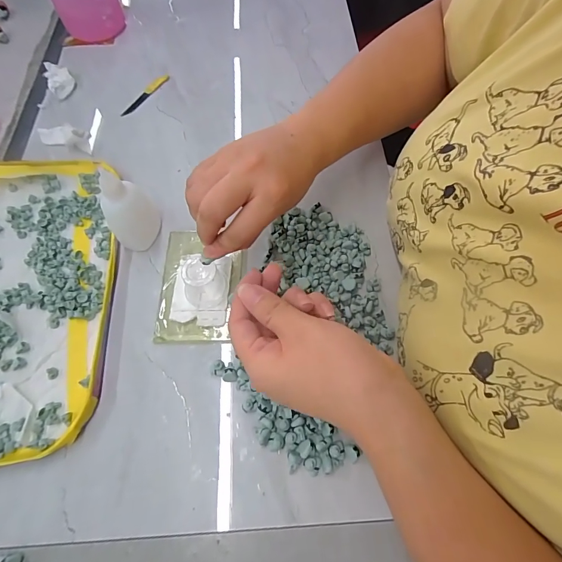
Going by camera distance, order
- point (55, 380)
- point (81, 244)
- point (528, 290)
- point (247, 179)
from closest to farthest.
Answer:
point (528, 290), point (247, 179), point (55, 380), point (81, 244)

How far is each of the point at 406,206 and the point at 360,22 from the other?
0.886 meters

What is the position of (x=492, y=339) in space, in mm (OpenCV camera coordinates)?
(112, 30, 191)

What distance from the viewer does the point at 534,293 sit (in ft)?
0.601

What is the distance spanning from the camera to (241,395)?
28.8cm

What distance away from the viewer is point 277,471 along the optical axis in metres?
0.269

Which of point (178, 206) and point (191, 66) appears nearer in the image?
point (178, 206)

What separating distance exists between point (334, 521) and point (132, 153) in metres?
0.386

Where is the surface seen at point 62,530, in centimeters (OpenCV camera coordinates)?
(-14.8, 16.7, 25.6)

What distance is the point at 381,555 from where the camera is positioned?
0.816 feet

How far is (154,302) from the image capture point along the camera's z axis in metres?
0.324

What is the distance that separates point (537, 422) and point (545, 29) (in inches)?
8.52

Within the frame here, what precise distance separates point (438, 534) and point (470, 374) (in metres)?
0.079

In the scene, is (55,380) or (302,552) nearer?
(302,552)

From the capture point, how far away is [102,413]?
28.3cm

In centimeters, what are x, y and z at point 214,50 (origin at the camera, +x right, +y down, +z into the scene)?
(-9.0, -31.2, 46.7)

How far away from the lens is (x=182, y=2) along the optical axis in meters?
0.515

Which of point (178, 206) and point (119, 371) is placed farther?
point (178, 206)

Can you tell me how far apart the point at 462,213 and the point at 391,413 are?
12.7cm

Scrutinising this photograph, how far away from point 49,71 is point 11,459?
0.435 meters

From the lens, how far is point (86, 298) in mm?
315

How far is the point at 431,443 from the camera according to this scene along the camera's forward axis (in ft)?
0.621

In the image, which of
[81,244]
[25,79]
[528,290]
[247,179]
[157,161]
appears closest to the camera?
[528,290]
